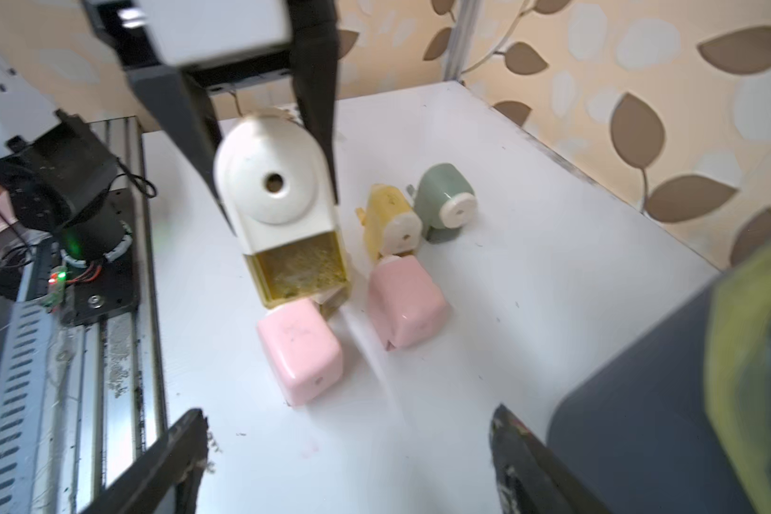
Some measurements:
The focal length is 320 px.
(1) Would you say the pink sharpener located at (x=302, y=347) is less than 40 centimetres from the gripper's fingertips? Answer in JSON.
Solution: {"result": true}
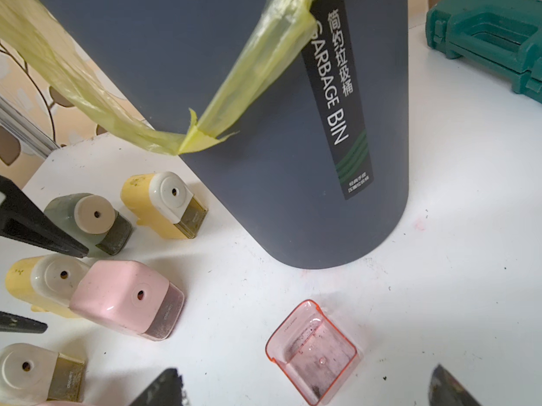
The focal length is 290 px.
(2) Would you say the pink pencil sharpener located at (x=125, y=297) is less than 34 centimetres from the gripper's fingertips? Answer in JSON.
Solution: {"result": true}
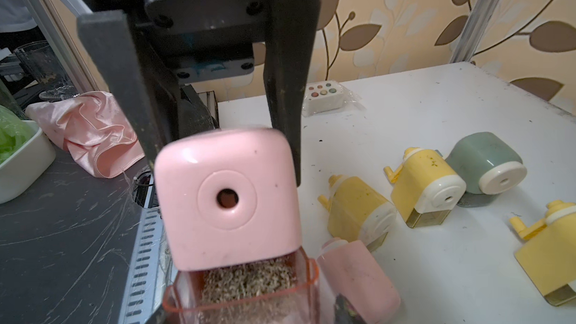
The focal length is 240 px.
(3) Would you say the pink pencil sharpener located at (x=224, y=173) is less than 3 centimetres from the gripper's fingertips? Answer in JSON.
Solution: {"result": false}
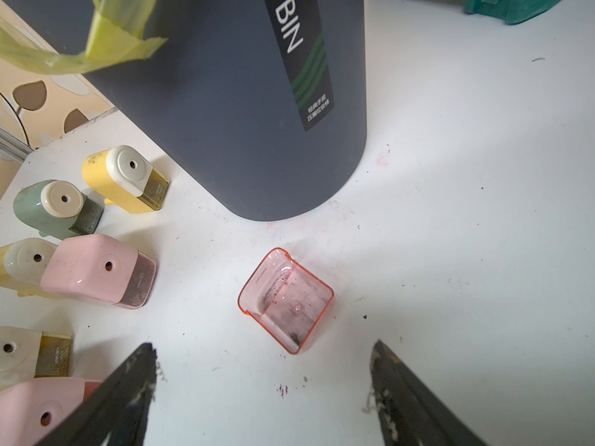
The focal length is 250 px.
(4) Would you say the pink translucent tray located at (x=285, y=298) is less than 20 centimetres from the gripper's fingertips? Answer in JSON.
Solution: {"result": true}
